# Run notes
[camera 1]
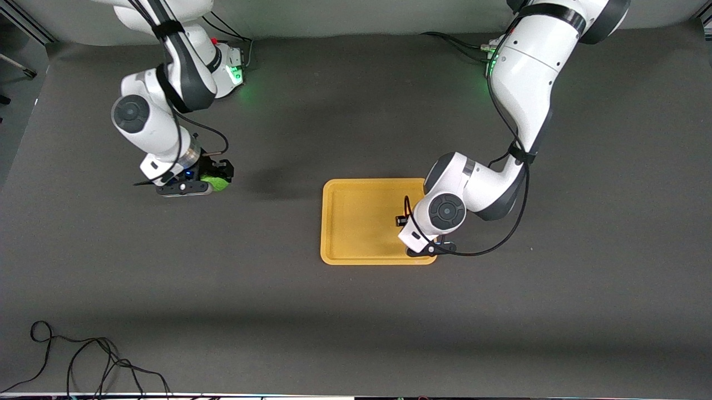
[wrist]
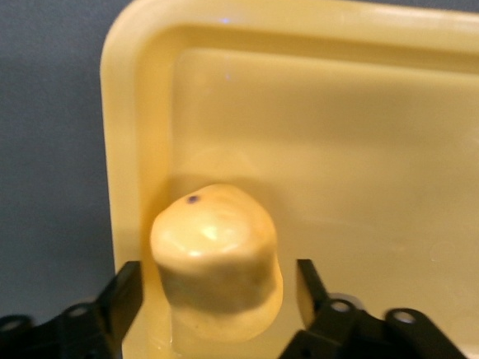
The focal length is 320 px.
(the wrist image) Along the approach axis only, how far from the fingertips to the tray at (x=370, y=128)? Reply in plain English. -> The along-axis distance from the fingertips to the tray at (x=370, y=128) works out to 0.6 in.
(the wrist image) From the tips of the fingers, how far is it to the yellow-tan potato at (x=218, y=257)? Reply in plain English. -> The distance separating the yellow-tan potato at (x=218, y=257) from the fingertips is 1.1 in.
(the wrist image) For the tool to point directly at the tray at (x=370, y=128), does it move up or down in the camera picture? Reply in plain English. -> To face the tray at (x=370, y=128) head-on, the arm should shift in its camera frame up.
